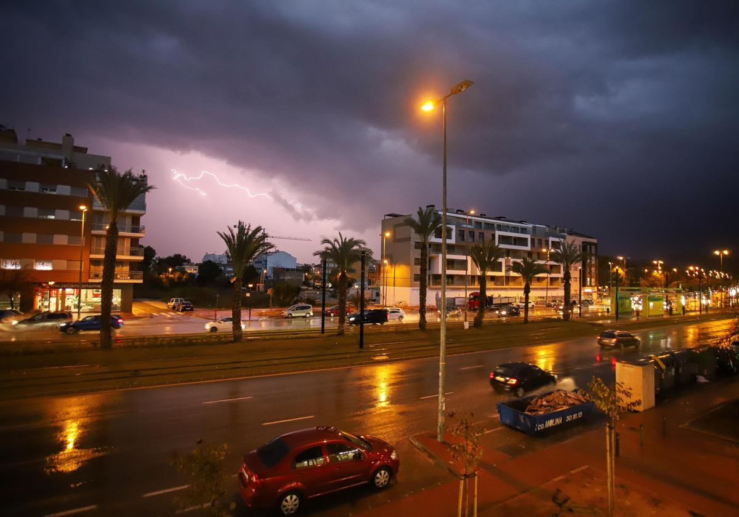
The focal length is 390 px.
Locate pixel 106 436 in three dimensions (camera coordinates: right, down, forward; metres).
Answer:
(-8.23, 5.59, 12.31)

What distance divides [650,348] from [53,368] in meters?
41.7

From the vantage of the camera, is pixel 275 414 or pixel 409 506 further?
pixel 275 414

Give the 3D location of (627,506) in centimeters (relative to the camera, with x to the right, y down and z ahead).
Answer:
(573, 553, 873)

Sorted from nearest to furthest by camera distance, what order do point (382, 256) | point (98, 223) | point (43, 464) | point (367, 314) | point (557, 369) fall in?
point (43, 464), point (557, 369), point (367, 314), point (98, 223), point (382, 256)

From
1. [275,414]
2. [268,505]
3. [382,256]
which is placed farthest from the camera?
[382,256]

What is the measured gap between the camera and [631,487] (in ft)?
31.6

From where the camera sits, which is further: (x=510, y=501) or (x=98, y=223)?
(x=98, y=223)

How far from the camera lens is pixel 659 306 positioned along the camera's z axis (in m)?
61.5

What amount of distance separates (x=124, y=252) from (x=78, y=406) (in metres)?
44.8

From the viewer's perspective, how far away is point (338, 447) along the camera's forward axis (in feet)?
29.9

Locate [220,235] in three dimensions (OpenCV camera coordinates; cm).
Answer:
(-1066, -166, 2816)

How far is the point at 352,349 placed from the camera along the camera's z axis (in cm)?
2873

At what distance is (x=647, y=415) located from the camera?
51.1 ft

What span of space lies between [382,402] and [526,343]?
21517 millimetres

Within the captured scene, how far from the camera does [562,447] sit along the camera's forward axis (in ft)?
39.8

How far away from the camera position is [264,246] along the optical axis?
95.4ft

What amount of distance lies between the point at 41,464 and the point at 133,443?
2.17 m

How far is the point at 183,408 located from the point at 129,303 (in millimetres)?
45039

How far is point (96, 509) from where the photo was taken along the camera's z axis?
8.35m

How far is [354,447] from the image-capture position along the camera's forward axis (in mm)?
9273

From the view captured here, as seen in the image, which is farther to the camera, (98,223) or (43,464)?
(98,223)

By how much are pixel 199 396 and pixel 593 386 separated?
1517 centimetres
